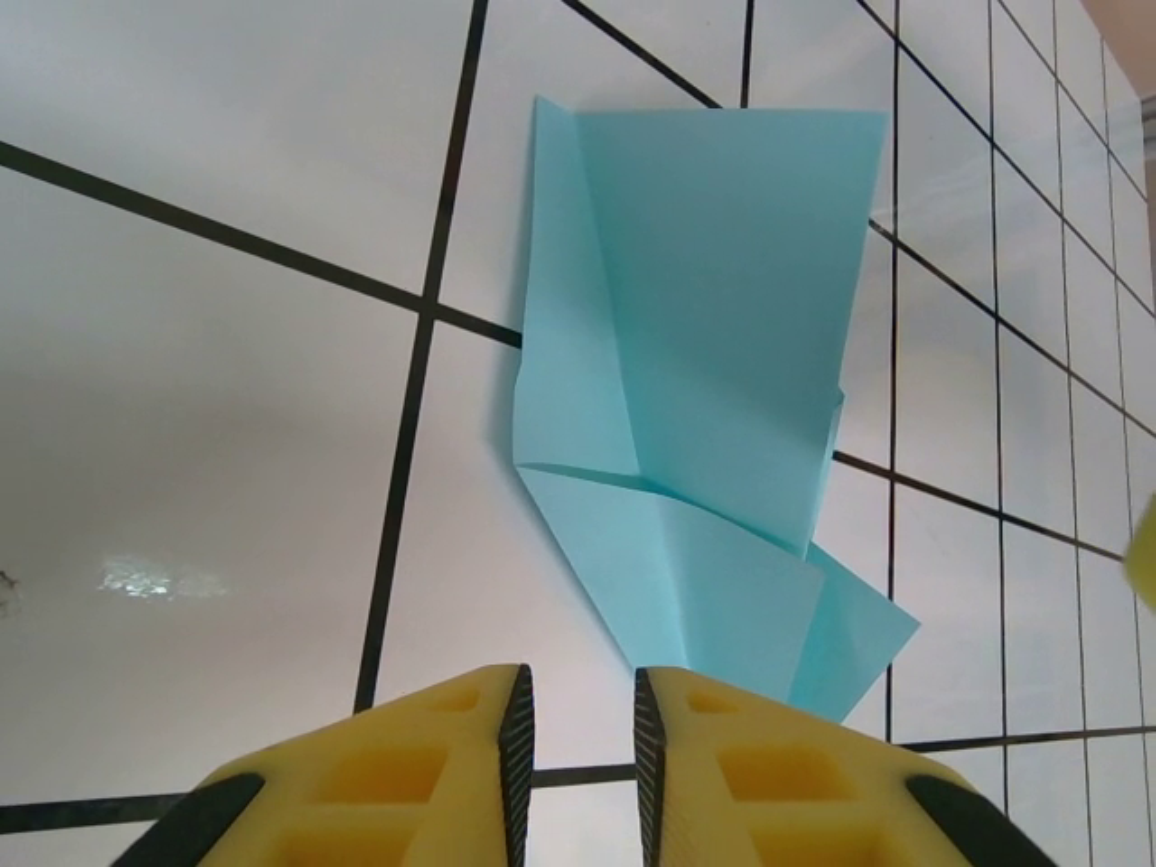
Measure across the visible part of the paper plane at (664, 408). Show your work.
Physical span ≈ 8.3 cm
Opposite edges: (513, 408), (840, 408)
Span in the image = 840 − 513 = 327 px
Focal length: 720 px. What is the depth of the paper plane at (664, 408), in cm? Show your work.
Depth = focal length × physical span / span in the image = 720 × 8.3 / 327 = 18.3 cm
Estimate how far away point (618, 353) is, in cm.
19.3
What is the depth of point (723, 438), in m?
0.191
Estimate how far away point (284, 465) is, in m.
0.136
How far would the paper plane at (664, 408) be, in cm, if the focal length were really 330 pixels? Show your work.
Depth = focal length × physical span / span in the image = 330 × 8.3 / 327 = 8.4 cm
